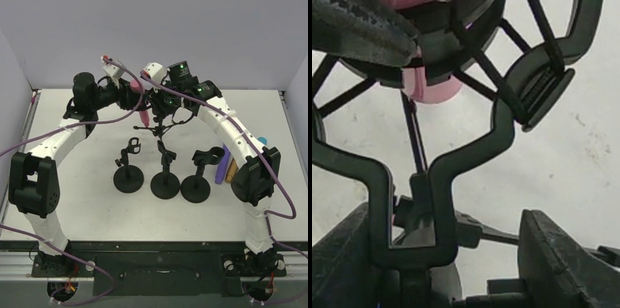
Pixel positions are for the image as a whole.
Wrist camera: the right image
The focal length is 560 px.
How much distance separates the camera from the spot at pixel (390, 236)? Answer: 12.1 cm
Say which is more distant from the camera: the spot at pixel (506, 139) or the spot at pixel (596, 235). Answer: the spot at pixel (596, 235)
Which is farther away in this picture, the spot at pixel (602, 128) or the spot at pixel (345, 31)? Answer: the spot at pixel (602, 128)
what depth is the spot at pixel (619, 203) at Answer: 38.6 cm
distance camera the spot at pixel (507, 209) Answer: 37.7 cm
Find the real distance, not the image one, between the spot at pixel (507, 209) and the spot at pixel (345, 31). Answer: 30.1 cm
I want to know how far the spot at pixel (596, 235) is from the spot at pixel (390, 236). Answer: 28.6 cm
